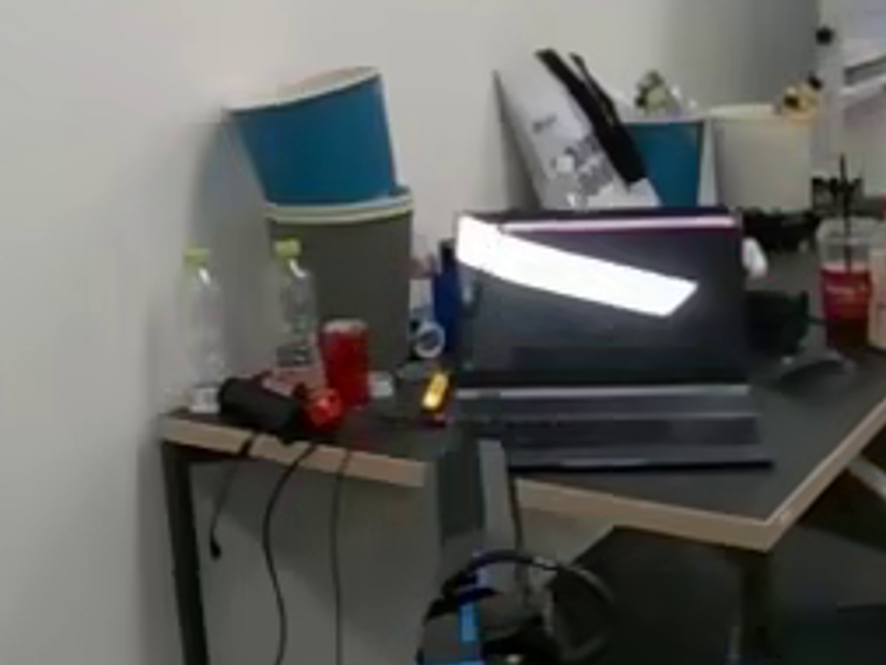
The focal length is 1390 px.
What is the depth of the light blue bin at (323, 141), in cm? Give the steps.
True size ~ 17.8 cm
Edges: (249, 151), (388, 131)
Size in pixels = sqrt((388 - 249)**2 + (151 - 131)**2) = 140 px
Distance from the camera = focal length * true size / size in pixels = 1390 * 17.8 / 140 = 176.7 cm
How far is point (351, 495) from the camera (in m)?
2.05
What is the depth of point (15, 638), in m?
1.57
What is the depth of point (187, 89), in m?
1.72
